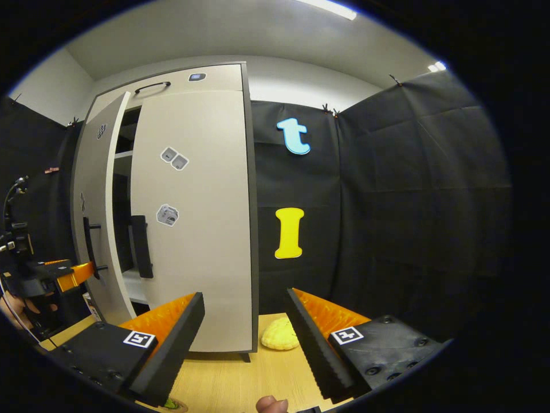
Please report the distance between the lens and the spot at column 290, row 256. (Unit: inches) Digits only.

40.5

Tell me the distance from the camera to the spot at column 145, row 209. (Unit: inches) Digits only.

12.4

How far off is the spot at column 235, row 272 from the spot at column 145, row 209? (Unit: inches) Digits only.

9.8

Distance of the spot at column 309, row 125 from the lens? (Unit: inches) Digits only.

44.0

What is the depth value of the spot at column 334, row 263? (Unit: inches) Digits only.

43.3

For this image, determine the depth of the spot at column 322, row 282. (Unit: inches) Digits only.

42.5

